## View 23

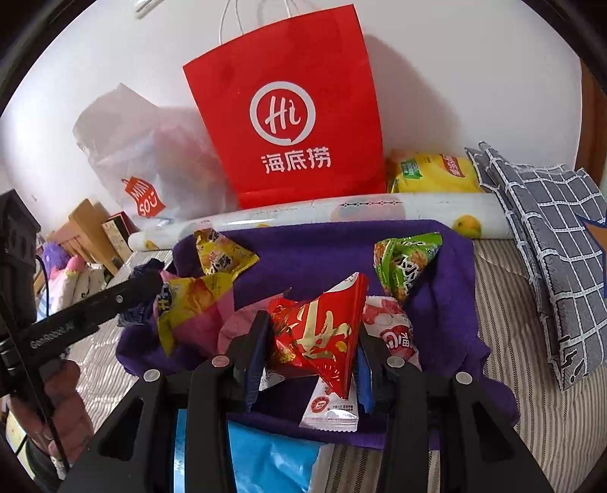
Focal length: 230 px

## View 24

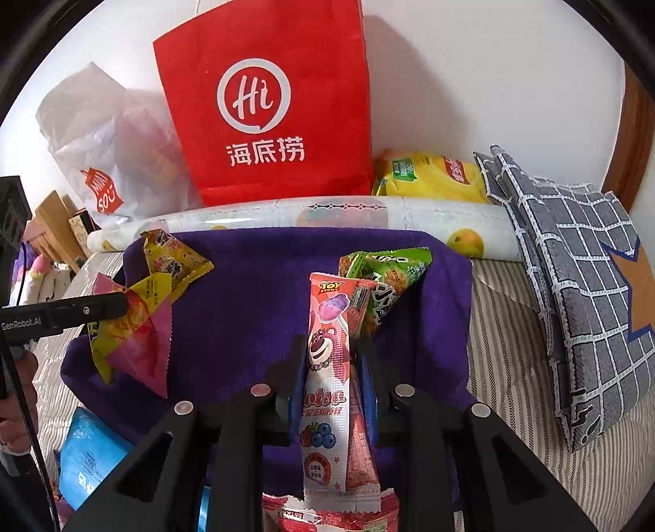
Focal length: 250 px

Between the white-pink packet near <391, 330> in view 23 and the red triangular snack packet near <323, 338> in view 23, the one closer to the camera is the red triangular snack packet.
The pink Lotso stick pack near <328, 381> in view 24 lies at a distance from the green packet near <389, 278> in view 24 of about 8.8 cm.
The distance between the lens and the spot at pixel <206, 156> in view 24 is 24.7 cm.
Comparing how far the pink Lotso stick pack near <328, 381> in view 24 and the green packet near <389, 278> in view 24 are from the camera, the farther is the green packet.
